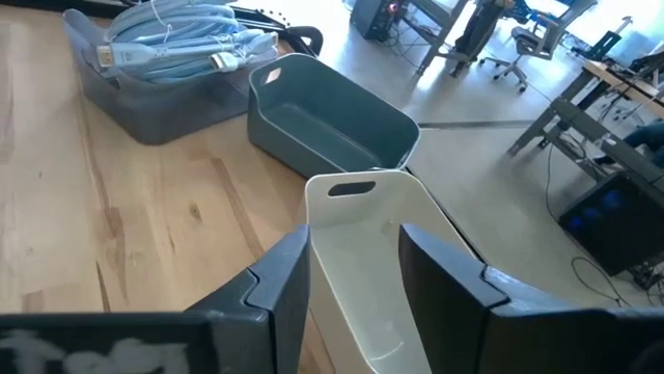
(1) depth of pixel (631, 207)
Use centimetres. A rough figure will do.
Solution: 210 centimetres
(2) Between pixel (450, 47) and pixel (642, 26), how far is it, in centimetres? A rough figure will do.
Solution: 233 centimetres
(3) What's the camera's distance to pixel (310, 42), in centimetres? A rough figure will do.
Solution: 67 centimetres
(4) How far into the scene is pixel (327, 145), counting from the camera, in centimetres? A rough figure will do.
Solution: 47 centimetres
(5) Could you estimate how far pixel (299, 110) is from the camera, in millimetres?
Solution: 501 millimetres
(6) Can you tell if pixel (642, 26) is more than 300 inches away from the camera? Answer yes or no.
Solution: no
